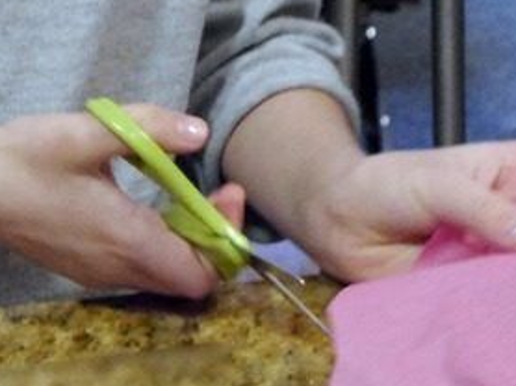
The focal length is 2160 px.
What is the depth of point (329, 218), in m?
0.899
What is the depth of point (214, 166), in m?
1.019
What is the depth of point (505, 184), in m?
0.840
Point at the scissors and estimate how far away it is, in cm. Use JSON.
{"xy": [195, 210], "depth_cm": 83.6}
